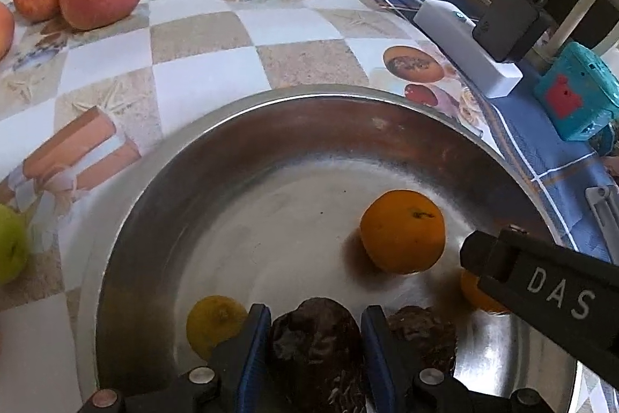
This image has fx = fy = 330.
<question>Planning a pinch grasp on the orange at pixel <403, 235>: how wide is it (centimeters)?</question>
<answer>3.7 centimetres</answer>
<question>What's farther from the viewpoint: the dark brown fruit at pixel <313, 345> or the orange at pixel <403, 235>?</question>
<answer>the orange</answer>
